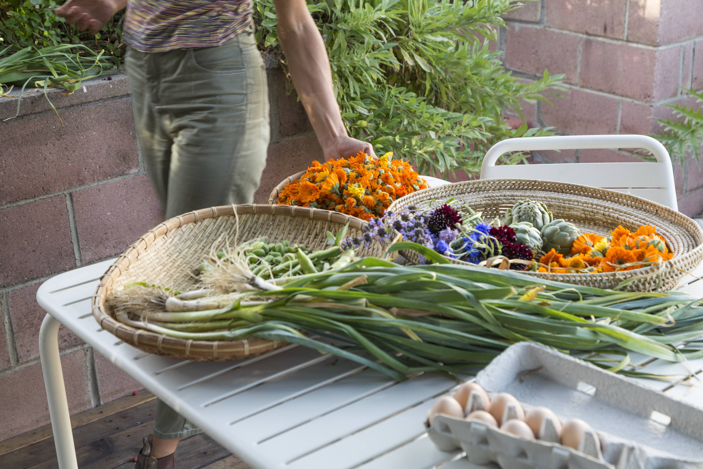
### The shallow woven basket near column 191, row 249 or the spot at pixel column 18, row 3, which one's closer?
shallow woven basket near column 191, row 249

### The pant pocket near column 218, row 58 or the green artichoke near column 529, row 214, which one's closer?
green artichoke

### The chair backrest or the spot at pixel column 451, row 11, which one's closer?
chair backrest

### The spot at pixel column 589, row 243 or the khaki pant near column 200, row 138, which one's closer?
spot at pixel column 589, row 243

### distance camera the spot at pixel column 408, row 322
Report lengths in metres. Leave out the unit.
1.53

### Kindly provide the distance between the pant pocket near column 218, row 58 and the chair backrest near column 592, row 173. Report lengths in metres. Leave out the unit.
0.89

